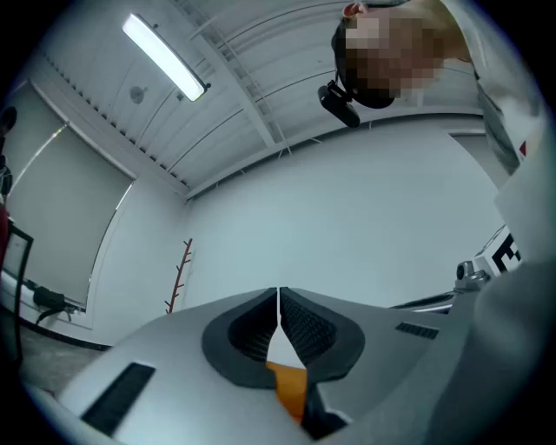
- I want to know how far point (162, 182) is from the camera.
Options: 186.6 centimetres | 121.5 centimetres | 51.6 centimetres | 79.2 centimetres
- 186.6 centimetres
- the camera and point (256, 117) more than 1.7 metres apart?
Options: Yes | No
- No
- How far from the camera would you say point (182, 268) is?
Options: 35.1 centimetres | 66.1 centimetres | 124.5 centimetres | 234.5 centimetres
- 124.5 centimetres
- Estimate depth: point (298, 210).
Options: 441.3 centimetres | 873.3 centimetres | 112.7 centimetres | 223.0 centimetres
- 112.7 centimetres
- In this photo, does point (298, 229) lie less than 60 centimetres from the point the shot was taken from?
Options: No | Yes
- No
